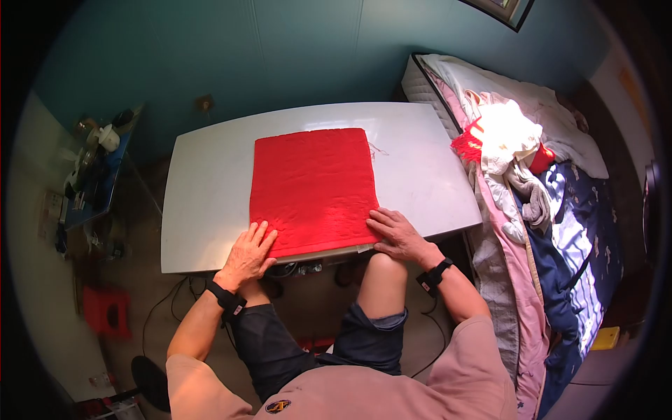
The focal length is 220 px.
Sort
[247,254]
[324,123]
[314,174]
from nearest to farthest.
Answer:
[247,254], [314,174], [324,123]

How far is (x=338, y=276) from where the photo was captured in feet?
2.876

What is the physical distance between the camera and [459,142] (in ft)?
1.898

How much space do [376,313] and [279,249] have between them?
0.887ft

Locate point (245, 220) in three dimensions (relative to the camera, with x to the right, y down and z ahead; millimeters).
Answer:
(-222, 18, 517)

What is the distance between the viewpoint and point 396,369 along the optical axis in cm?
41.5

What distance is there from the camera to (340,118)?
158.4 centimetres

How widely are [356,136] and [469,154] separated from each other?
0.350 meters

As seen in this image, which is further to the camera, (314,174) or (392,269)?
(314,174)

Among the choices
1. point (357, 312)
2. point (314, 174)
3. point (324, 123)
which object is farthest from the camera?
point (324, 123)

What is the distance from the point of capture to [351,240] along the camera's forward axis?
0.507 metres

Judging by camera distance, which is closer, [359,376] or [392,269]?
[359,376]

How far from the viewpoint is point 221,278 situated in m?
0.374

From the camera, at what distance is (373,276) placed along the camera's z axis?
480mm

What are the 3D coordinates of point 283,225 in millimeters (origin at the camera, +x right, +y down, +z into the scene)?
(-120, 29, 512)

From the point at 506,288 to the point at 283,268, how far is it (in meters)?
0.738

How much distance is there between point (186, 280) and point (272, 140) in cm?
78.4

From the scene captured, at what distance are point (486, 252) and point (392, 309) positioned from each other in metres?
0.364

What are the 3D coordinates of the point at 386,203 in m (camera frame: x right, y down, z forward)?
(0.142, -0.026, 0.552)

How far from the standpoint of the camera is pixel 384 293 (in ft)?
1.508

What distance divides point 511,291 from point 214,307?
0.734 meters

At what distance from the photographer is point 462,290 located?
347 millimetres

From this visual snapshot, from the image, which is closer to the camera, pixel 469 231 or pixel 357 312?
pixel 357 312
